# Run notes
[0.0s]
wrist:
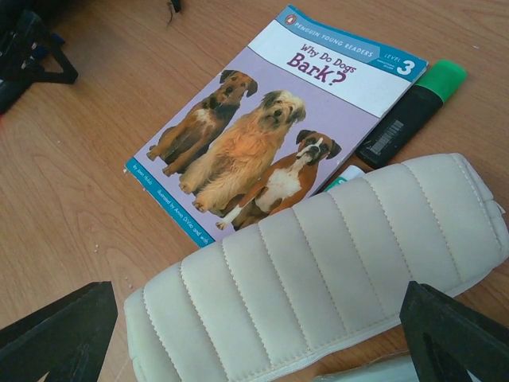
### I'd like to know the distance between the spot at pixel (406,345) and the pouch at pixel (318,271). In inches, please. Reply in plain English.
Somewhere around 3.2 in.

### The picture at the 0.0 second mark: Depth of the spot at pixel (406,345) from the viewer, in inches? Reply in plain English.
I'd say 7.6 in.

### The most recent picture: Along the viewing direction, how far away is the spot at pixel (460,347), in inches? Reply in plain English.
2.7 in, roughly.

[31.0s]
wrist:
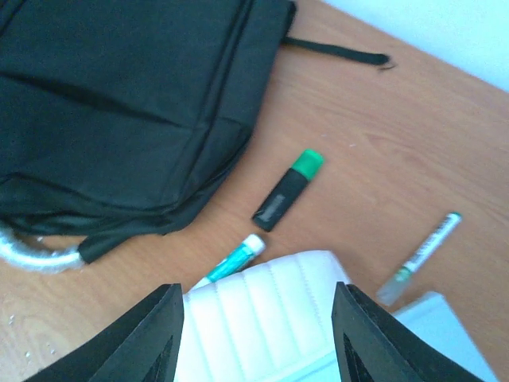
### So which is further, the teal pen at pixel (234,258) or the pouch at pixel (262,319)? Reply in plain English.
Farther: the teal pen

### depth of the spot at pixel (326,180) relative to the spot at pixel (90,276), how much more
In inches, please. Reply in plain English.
Something like 2.3 in.

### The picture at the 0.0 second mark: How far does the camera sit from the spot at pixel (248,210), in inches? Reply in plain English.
It's roughly 9.3 in from the lens.

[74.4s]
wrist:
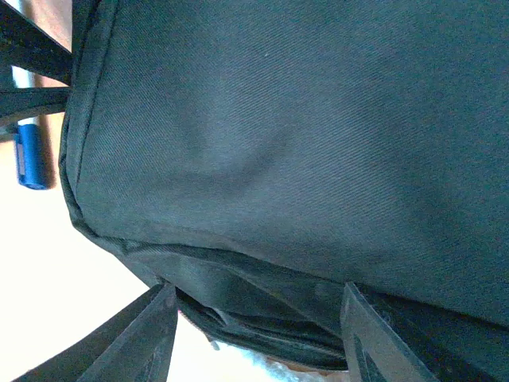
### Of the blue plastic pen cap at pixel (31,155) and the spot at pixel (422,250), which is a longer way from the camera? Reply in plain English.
My answer is the blue plastic pen cap at pixel (31,155).

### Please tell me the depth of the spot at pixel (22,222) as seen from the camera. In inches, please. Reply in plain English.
Roughly 7.6 in from the viewpoint.

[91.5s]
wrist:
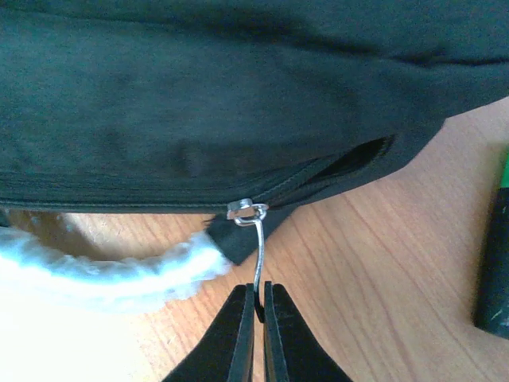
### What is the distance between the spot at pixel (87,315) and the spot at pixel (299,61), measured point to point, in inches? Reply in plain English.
About 5.4 in, straight-line.

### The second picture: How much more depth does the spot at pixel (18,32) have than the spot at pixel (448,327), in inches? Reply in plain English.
Depth difference is 3.3 in.

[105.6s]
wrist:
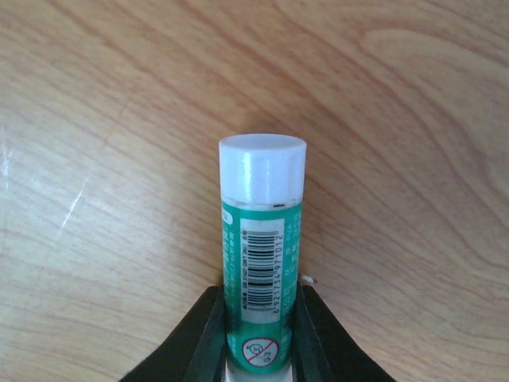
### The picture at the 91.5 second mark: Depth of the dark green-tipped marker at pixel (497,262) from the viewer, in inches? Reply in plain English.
That's 6.1 in.

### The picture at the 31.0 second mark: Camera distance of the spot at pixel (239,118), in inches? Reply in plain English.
Somewhere near 12.7 in.

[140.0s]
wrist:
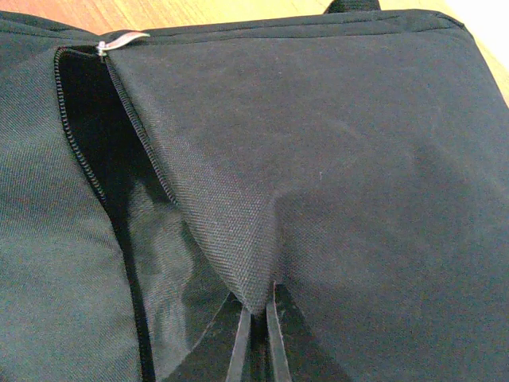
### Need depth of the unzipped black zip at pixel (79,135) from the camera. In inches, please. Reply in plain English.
Looks like 6.4 in.

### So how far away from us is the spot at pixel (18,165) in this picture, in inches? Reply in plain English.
I'd estimate 4.8 in.

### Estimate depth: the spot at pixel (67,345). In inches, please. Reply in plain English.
Looks like 5.1 in.

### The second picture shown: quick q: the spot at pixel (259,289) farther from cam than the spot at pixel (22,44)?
nope

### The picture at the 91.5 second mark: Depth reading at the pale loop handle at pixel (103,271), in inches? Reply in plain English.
Approximately 5.3 in.

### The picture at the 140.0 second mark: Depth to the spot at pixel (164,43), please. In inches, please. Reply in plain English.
The spot at pixel (164,43) sits about 6.9 in away.

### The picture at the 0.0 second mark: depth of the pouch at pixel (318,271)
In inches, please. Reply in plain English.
6.8 in or so.

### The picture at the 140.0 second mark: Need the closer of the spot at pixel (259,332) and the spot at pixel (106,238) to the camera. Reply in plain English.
The spot at pixel (259,332) is nearer.

